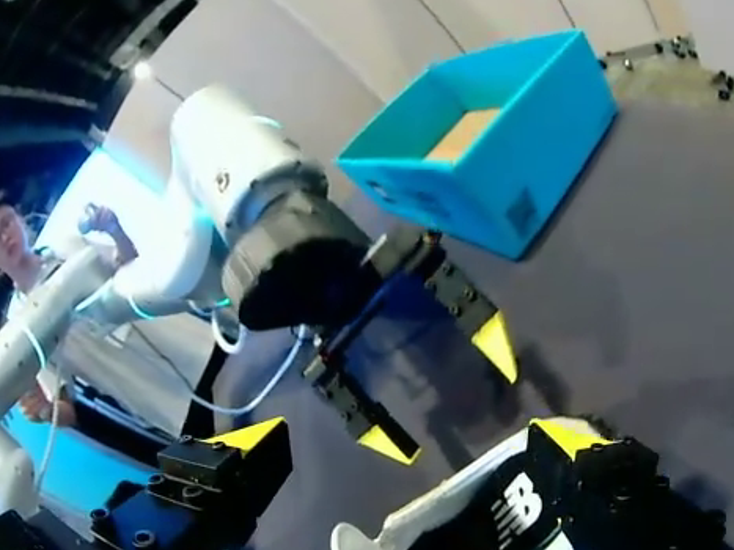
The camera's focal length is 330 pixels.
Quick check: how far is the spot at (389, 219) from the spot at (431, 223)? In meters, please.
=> Approx. 0.148 m.
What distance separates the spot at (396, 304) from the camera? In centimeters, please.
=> Approx. 45.5 cm.
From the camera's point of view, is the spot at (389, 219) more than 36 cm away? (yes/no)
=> Yes.
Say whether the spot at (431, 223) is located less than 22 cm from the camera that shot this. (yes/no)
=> No.
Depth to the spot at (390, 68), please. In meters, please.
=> Approx. 1.557 m.
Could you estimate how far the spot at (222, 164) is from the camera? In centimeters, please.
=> Approx. 22.7 cm.
